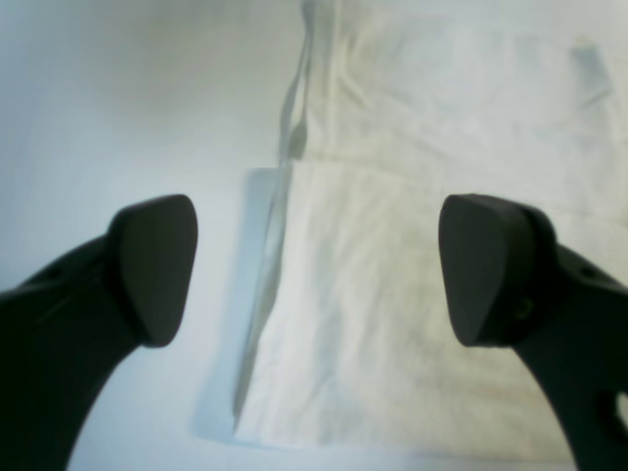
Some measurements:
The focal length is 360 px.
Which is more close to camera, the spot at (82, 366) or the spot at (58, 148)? the spot at (82, 366)
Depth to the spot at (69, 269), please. 7.1 cm
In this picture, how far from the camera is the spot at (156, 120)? 22.9 cm
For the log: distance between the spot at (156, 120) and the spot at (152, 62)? 4.4 cm
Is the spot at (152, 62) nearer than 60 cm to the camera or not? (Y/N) Y
